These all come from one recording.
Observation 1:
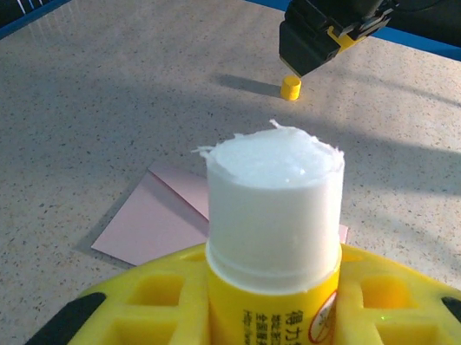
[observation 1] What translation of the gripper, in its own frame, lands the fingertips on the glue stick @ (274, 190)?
0.0 centimetres right, 4.1 centimetres up, 2.4 centimetres back
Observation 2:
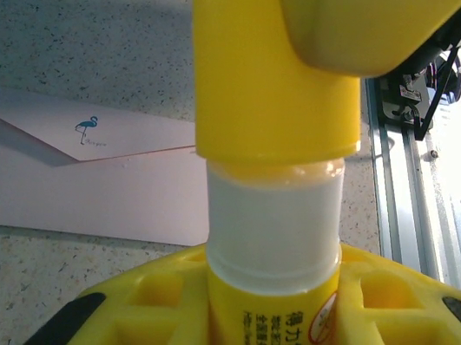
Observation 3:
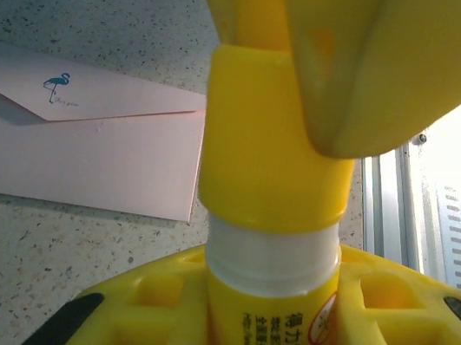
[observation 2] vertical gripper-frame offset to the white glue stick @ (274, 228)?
3.5 centimetres up
